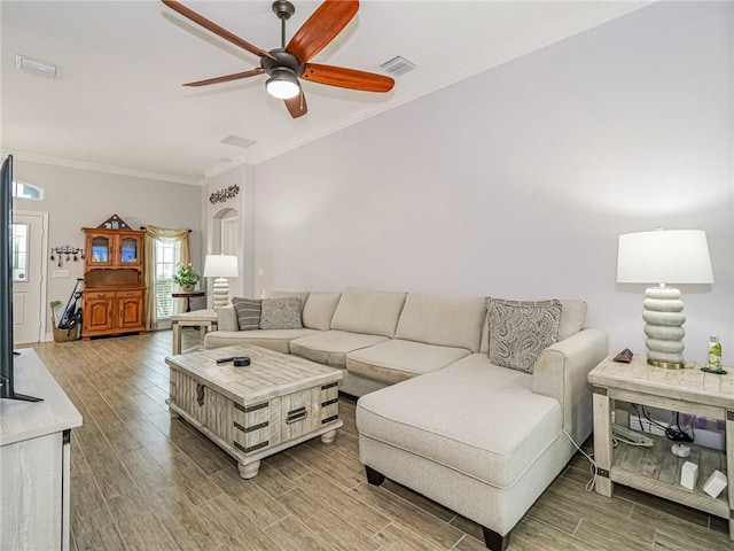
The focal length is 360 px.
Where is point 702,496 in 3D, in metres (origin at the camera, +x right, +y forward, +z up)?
(1.51, 1.61, -1.00)

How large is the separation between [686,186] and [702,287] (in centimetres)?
62

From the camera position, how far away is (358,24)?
2578 mm

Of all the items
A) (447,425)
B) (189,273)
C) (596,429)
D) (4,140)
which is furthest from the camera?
(189,273)

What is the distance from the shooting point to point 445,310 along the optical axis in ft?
9.96

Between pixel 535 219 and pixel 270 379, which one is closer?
pixel 270 379

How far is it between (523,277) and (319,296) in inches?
89.0

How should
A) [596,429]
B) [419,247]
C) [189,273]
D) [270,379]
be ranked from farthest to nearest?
[189,273] > [419,247] > [270,379] > [596,429]

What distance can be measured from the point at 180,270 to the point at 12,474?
617cm

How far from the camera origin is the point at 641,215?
2348 mm

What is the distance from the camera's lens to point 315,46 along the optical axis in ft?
6.50

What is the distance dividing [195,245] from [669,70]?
24.1 feet

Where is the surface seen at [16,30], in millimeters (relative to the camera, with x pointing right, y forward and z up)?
(-2633, 2674, 1840)

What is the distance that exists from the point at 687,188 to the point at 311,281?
384 cm

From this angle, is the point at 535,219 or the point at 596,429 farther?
the point at 535,219

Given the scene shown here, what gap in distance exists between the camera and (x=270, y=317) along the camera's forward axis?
3.97m

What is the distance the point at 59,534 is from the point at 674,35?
3866 millimetres

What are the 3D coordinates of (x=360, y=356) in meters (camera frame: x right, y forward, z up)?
(-0.05, 2.79, -0.63)

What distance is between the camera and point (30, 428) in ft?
3.55

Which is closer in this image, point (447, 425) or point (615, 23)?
point (447, 425)

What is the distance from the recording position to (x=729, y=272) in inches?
81.3

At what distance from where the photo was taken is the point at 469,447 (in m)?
1.45

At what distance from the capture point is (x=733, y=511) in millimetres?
1508
